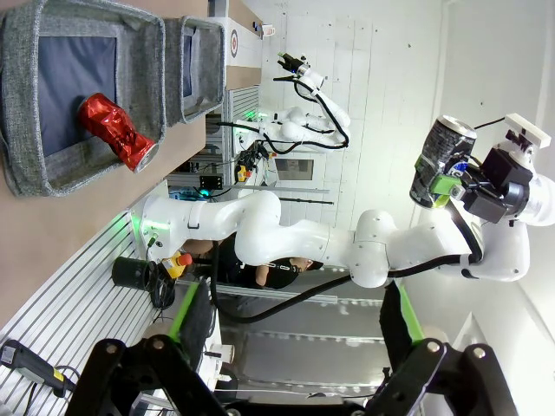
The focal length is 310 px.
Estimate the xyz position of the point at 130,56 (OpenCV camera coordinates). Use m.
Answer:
(-0.258, -0.266, 0.451)

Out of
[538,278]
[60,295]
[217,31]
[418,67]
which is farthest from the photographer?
[418,67]

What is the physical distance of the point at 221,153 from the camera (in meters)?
1.932

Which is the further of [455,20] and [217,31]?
[455,20]

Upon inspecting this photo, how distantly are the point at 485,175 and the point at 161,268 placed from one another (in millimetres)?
933

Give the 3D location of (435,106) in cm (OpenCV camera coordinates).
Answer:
(187.3, -127.9, 335.7)

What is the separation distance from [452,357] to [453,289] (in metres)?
3.250

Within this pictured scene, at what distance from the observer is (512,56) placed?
1800mm

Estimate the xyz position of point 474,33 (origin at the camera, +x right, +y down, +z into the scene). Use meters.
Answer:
(1.903, -1.755, 2.317)

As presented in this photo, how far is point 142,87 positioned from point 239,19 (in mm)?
1657

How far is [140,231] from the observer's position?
837 mm

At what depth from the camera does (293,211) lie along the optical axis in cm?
419.4

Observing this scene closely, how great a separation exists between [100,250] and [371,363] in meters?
3.086

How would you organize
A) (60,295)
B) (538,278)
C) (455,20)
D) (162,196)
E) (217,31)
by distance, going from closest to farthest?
(60,295)
(217,31)
(162,196)
(538,278)
(455,20)

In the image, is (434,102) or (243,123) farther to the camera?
(434,102)

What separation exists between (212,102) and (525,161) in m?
0.746

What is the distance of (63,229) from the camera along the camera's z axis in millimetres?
372

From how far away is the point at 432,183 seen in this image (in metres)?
0.340

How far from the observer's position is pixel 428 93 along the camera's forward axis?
10.830 ft

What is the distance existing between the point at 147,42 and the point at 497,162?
1.871 ft

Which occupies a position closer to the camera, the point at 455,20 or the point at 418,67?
the point at 455,20

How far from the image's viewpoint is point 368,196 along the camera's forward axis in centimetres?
400.5

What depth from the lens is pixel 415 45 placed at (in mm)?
3101
